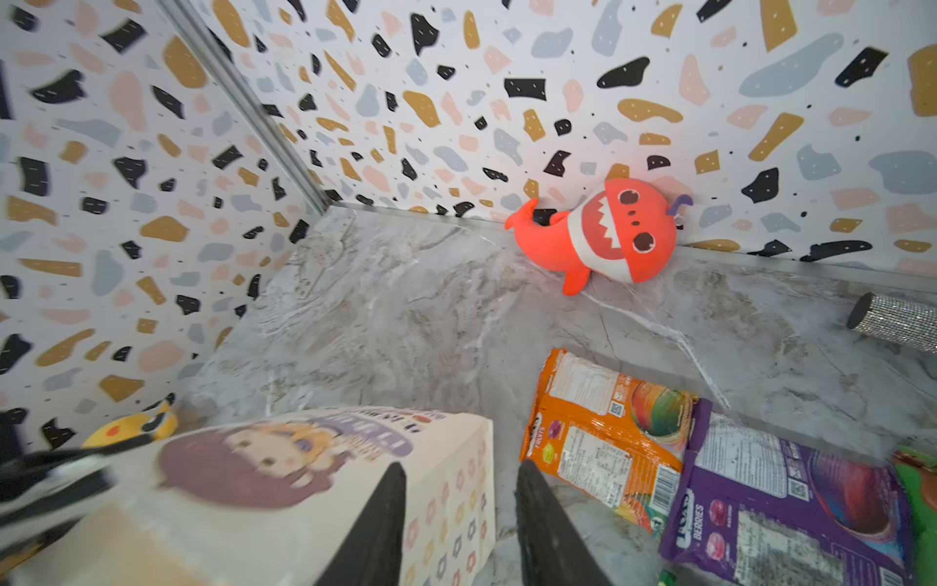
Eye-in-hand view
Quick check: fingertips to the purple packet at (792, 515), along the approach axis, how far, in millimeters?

88 mm

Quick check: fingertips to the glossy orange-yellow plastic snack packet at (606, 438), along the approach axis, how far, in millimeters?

162 mm

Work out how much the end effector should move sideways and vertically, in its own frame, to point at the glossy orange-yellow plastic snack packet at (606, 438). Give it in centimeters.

14.5 cm right and 17.6 cm down

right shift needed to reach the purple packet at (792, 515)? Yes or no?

Yes

